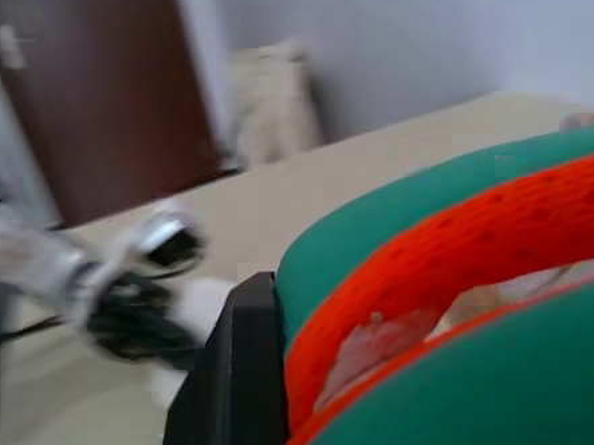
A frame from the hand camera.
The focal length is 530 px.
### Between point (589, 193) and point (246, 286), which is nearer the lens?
Point (589, 193), by the look of it.

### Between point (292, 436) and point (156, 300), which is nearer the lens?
Point (292, 436), by the look of it.

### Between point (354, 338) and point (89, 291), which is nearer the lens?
Point (354, 338), by the look of it.

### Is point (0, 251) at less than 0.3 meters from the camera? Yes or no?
No.

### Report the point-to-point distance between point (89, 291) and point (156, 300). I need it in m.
approx 0.05 meters

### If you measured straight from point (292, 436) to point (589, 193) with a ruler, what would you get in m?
I'd say 0.05 meters.

